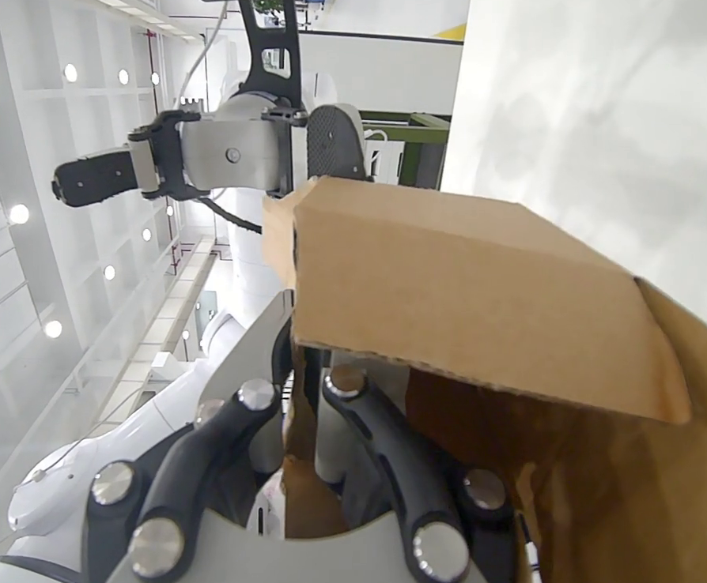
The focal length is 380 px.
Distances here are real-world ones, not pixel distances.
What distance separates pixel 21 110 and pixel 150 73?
302.6cm

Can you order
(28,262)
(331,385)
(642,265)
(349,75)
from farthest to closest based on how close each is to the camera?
(28,262) → (349,75) → (642,265) → (331,385)

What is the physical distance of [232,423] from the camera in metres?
0.075

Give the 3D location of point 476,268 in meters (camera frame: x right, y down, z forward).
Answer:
(0.026, -0.005, 0.084)

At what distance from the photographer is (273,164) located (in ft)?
0.669

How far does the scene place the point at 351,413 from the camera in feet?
0.264

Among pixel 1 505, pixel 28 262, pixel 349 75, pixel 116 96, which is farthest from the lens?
pixel 116 96

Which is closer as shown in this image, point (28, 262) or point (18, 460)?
point (18, 460)

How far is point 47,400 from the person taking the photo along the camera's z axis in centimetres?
444.4

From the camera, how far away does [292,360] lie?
0.348ft

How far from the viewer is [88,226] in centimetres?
518.8

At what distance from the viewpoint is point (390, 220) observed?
91mm

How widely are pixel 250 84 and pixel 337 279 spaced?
0.239 metres

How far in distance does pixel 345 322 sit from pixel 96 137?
6.979m

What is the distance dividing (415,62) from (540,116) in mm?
1452

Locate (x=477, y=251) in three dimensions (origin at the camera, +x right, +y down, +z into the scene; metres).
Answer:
(0.027, -0.009, 0.087)

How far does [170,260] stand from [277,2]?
25.128ft

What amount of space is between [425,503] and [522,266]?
0.053 meters

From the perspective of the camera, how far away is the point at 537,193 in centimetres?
35.2

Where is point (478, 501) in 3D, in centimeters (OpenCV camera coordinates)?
(2.2, 3.8, 6.9)

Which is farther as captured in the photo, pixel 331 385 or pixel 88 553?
pixel 331 385

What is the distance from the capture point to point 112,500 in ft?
0.208

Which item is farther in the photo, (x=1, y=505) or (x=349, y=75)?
(x=1, y=505)
